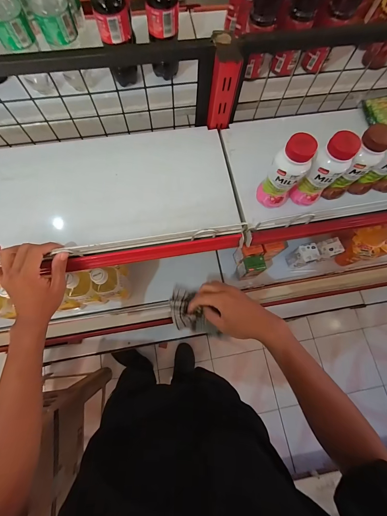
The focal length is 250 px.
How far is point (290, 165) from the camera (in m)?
0.37
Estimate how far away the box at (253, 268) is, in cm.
65.7
